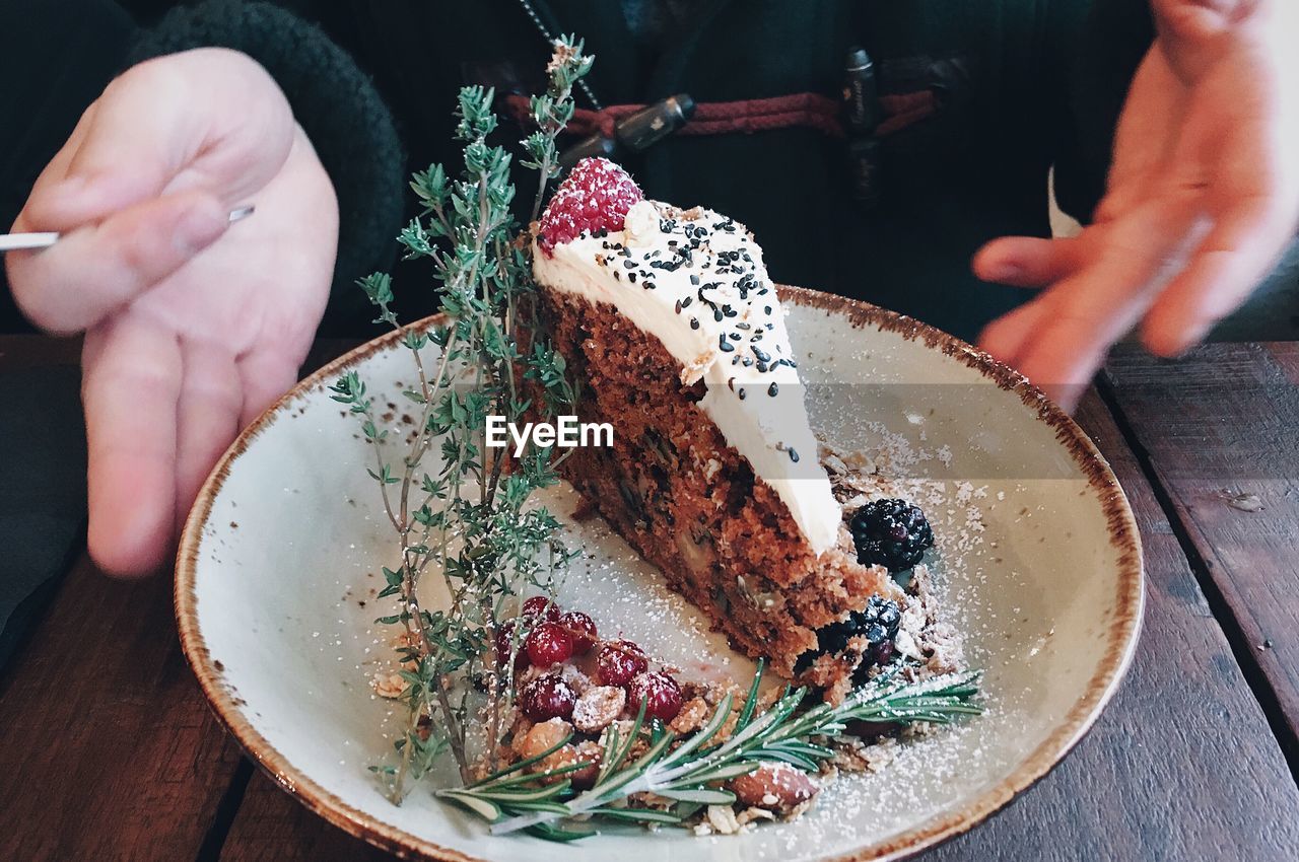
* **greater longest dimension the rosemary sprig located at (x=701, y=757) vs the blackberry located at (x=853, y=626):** the rosemary sprig
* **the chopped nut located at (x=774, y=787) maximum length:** 1.7 cm
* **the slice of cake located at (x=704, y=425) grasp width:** 5.8 cm
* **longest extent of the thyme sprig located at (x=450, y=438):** 17.3 cm
